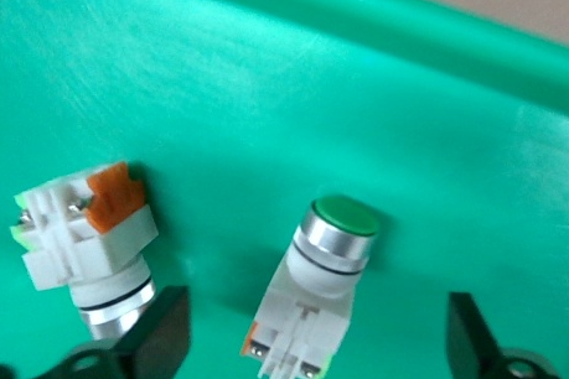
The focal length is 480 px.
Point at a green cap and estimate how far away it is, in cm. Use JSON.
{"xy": [346, 213], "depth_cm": 17.6}
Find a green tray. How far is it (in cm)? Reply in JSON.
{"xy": [555, 182], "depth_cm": 18.3}
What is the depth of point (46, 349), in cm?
21.5
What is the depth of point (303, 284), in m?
0.164
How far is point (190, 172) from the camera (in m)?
0.193
